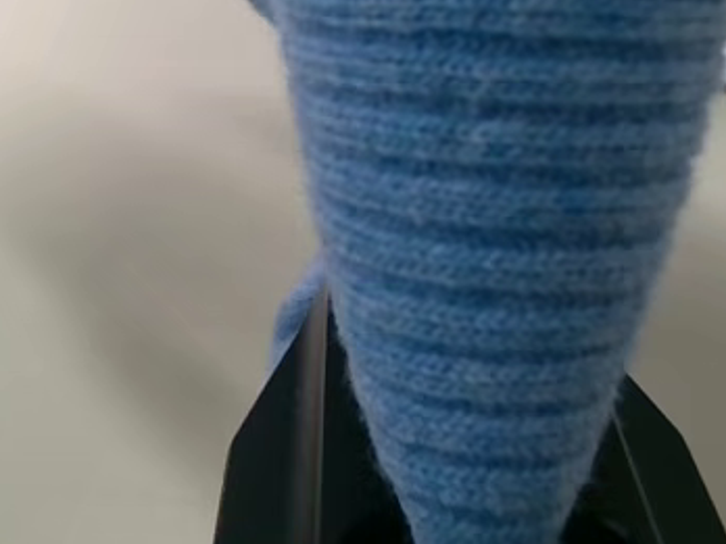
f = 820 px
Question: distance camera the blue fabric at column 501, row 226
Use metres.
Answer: 0.053

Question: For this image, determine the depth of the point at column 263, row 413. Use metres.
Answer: 0.069

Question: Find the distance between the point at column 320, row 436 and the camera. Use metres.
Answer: 0.066

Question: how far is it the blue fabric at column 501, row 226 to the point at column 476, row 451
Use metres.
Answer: 0.015

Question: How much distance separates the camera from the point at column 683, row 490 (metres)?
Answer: 0.065

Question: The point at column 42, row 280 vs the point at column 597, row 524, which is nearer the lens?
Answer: point at column 597, row 524

